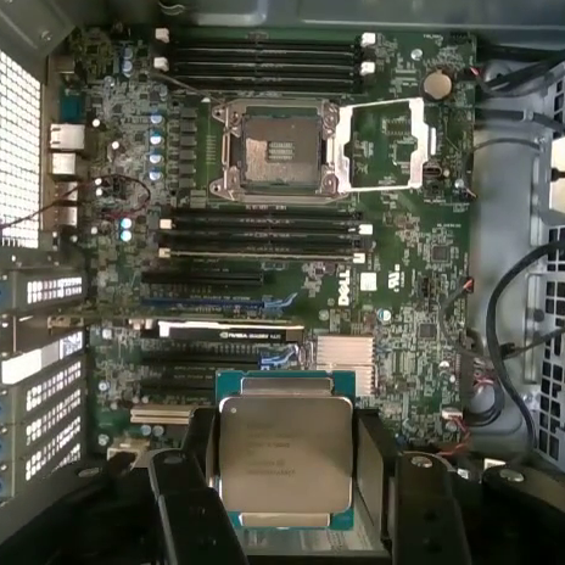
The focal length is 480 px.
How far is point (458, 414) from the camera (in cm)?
35.9
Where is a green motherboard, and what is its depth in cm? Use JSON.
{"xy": [275, 214], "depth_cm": 35.6}
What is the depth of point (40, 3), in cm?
26.9
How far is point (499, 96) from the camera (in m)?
0.37
